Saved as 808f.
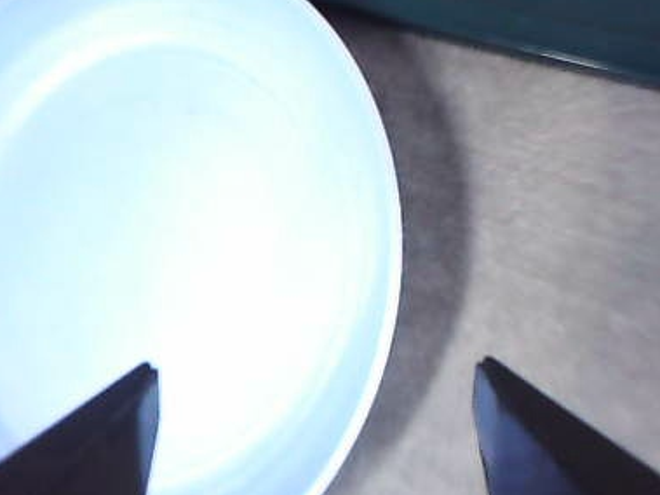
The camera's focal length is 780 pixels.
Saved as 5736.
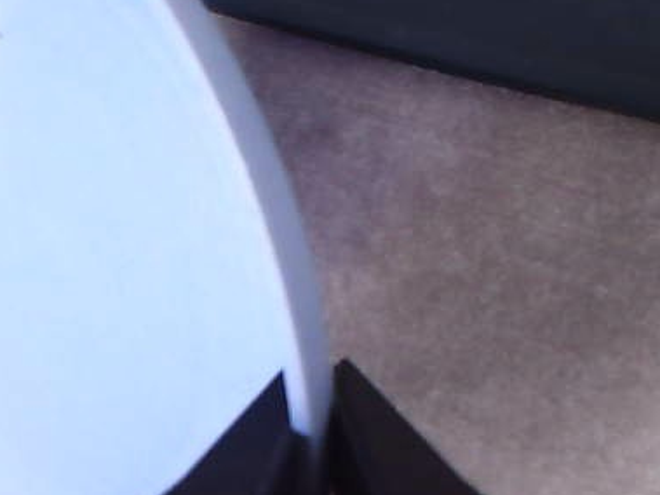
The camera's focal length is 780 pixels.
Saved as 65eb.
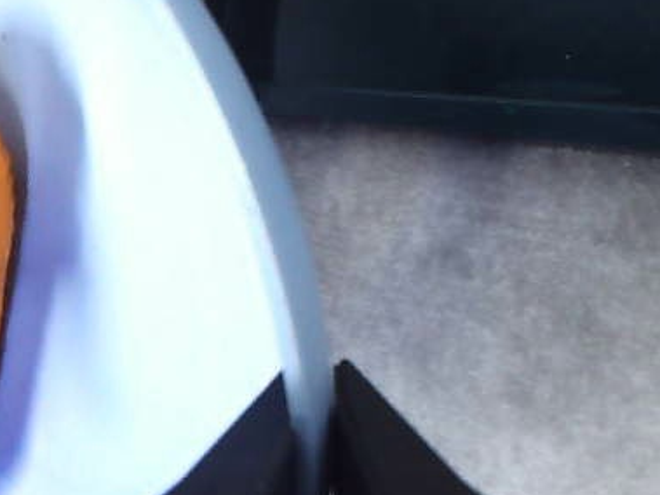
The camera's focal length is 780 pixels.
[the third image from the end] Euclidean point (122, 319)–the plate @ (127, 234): 1.1 inches
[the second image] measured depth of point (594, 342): 10.1 inches
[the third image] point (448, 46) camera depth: 9.1 inches
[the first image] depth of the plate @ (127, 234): 10.3 inches
